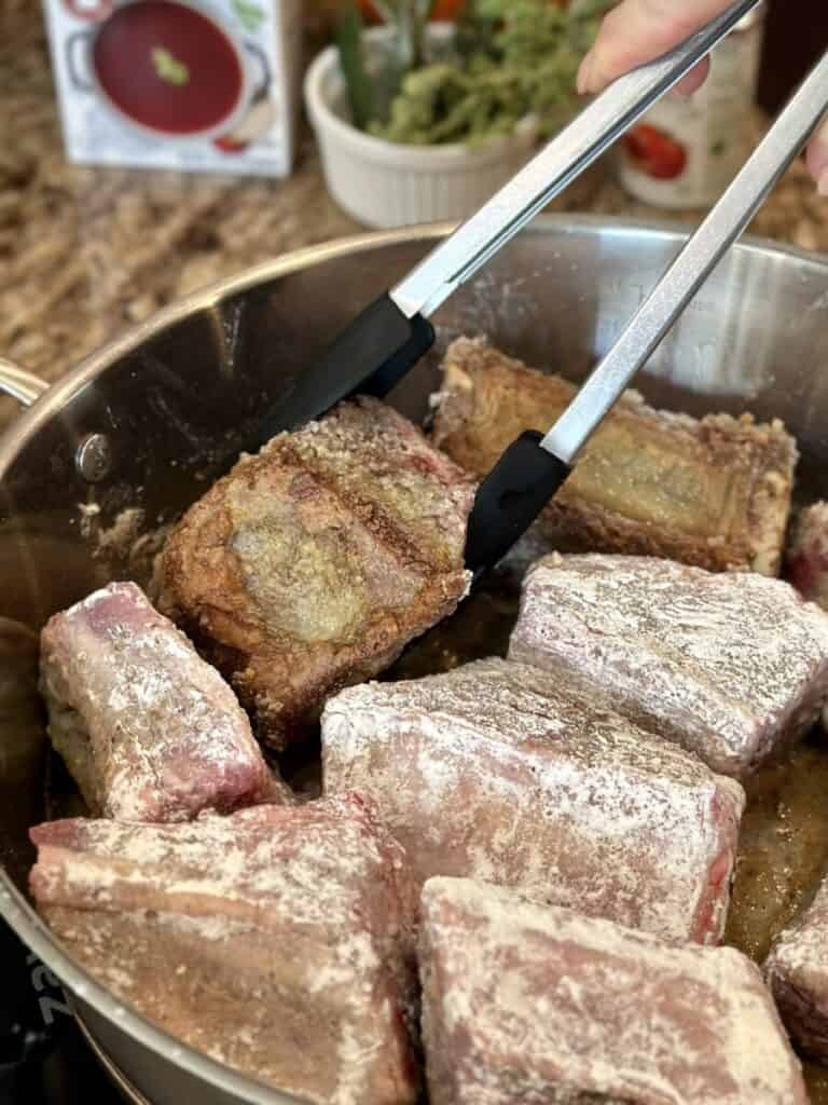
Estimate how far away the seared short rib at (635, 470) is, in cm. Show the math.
Edge pixels: (429, 420), (787, 521)
Real size ≈ 10.0 cm
Size in pixels = √((787 − 429)² + (521 − 420)²) = 372 px
Focal length ≈ 1330 px
Depth = focal length × real size / size in pixels = 1330 × 10.0 / 372 = 35.8 cm
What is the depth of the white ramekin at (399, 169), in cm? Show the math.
Edge pixels: (308, 68), (523, 164)
Real size ≈ 8.1 cm
Size in pixels = √((523 − 308)² + (164 − 68)²) = 235 px
Depth = focal length × real size / size in pixels = 1330 × 8.1 / 235 = 45.8 cm
